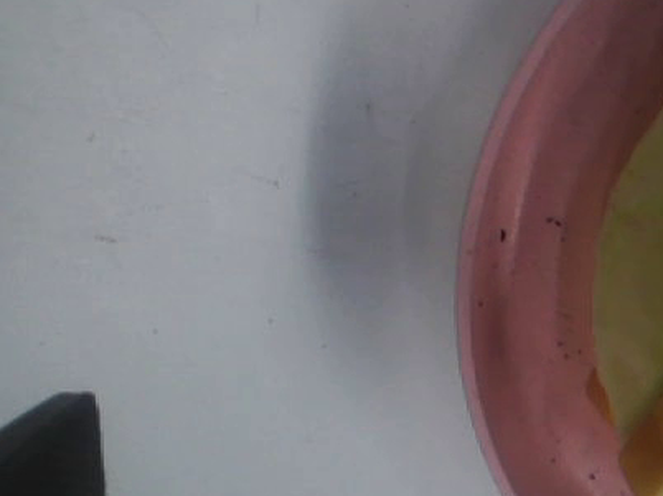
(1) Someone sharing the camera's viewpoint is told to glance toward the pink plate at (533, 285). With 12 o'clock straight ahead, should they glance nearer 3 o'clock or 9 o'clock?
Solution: 3 o'clock
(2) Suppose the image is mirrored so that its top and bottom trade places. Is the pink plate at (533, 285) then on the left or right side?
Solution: right
